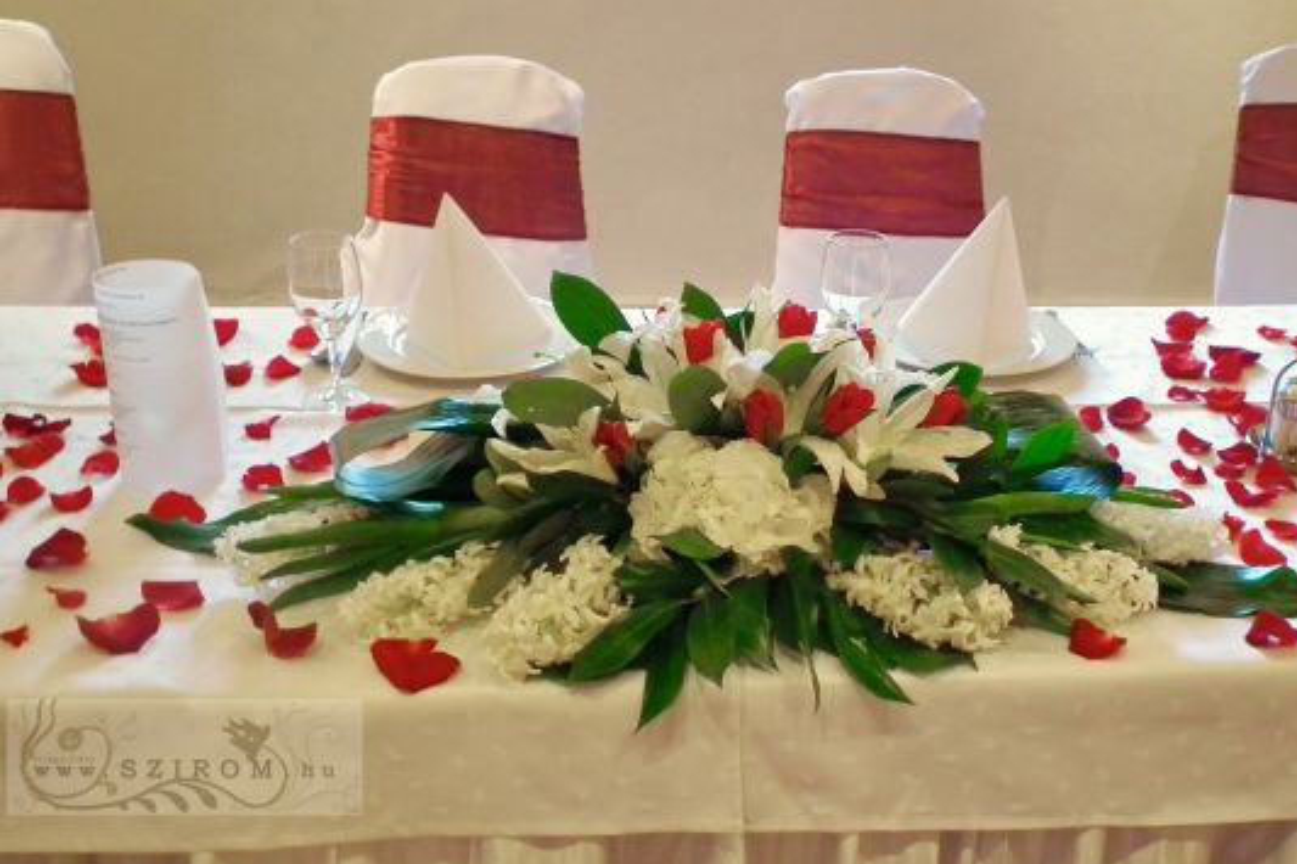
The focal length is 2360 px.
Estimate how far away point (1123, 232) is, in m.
5.035
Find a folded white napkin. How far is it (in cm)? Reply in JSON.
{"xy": [470, 305], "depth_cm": 300.3}
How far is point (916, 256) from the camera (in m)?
3.710
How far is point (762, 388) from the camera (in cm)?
243.2
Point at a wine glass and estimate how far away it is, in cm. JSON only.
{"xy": [327, 305], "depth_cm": 287.9}
